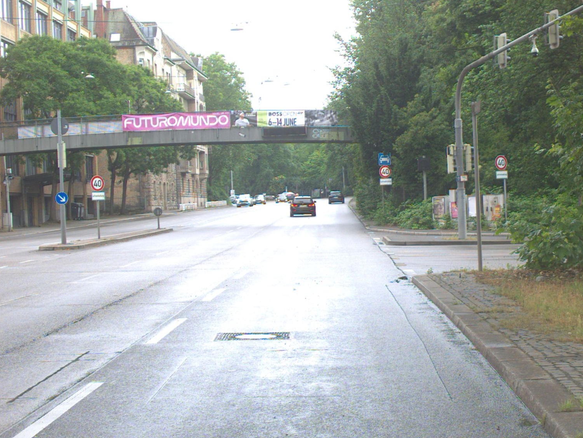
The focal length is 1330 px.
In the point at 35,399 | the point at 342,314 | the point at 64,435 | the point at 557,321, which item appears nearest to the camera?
the point at 64,435

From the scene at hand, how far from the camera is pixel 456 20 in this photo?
71.3m

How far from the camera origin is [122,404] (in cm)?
993

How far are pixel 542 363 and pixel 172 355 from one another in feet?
12.8

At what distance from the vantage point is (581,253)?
20.6 meters

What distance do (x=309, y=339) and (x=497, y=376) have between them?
12.2 ft

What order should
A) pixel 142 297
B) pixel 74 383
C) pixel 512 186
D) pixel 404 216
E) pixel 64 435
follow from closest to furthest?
pixel 64 435 → pixel 74 383 → pixel 142 297 → pixel 512 186 → pixel 404 216

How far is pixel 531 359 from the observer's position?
11357mm

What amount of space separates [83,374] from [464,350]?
149 inches

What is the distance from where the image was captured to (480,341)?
44.4ft

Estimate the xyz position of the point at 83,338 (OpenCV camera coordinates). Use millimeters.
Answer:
(-2365, 1354, 15190)

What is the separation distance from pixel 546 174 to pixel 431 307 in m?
41.4

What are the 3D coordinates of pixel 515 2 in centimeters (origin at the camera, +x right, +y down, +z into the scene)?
(1097, -1055, 6486)

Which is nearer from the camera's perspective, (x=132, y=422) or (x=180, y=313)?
(x=132, y=422)

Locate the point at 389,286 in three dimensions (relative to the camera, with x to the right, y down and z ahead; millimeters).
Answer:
(1653, 1128, 22302)

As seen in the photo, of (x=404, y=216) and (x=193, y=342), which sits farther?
(x=404, y=216)

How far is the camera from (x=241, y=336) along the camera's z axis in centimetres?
1469

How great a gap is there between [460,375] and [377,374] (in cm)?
76

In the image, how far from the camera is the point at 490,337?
1324 centimetres

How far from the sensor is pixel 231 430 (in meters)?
8.84

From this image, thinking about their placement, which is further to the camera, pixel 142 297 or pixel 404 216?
pixel 404 216

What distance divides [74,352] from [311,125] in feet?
201

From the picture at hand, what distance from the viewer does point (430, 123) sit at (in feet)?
198
